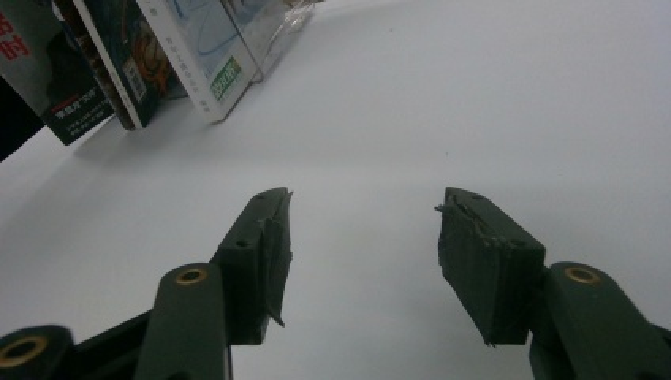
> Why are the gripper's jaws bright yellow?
The jaws aren't bright yellow; they're dark, nearly black.
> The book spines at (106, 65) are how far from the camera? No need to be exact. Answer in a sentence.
I'd say 281 mm.
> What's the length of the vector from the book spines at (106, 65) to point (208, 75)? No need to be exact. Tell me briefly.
Just about 95 mm.
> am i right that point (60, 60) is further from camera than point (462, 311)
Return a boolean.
True
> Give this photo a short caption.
An open two-fingered gripper hovers over a white surface near a few books.
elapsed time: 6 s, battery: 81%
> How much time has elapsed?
The elapsed time is 6 s.
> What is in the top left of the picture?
That's a row of upright books.
